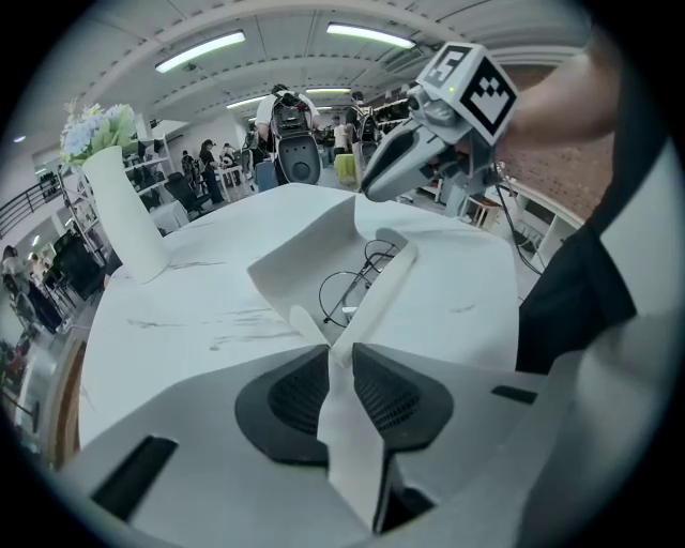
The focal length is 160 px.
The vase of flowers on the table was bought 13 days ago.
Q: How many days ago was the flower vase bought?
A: 13 days ago
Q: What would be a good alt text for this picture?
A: A fisheye view of a gripper holding part of a pale, open holder with a thin dark cable in it, over a white table in a busy room.
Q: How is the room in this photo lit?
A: Brightly, by ceiling strip lights
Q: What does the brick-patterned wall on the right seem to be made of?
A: It seems to be made of reddish-brown brick.
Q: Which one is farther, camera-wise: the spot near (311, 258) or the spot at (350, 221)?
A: The spot at (350, 221) lies farther out.
